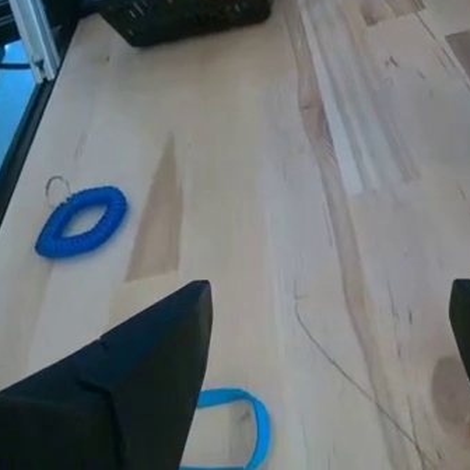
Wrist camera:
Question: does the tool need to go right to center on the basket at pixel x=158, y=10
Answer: no

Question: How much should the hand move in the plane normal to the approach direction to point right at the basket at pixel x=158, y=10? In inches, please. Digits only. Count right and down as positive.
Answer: -5, -3

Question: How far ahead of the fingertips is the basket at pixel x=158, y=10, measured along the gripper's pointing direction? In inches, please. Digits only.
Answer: 12

